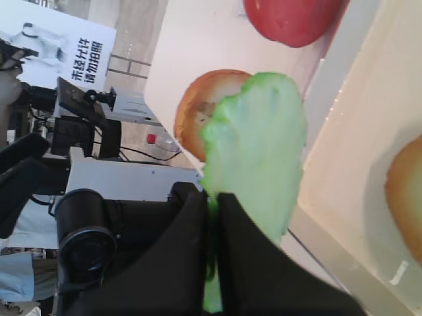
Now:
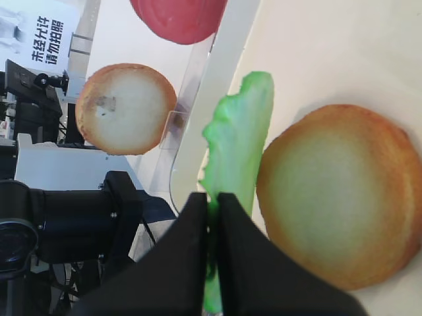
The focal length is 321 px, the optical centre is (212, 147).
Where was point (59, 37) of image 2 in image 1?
[97, 57]
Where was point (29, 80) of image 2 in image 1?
[78, 96]
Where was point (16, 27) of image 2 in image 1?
[59, 48]
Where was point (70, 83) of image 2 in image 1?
[118, 99]
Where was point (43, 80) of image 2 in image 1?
[92, 96]
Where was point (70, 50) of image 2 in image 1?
[108, 69]
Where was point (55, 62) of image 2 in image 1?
[92, 81]
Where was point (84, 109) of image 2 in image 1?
[186, 115]
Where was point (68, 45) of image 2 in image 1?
[105, 65]
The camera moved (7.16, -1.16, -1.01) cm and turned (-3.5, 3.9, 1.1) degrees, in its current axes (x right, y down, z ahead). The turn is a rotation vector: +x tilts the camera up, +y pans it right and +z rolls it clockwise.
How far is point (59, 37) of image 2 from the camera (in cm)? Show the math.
In image 1: (97, 57)
Lens distortion: small
Corrected for the turn = (97, 57) rotated by (3.5, -3.9, -1.1) degrees = (67, 35)
Disparity in x = 67 − 59 = 8 px, too small to triangulate
Estimated depth ≈ 250.7 cm
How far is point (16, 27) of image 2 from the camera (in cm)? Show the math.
In image 1: (59, 48)
Lens distortion: small
Corrected for the turn = (59, 48) rotated by (3.5, -3.9, -1.1) degrees = (25, 25)
Disparity in x = 25 − 16 = 9 px, too small to triangulate
Estimated depth ≈ 233.0 cm
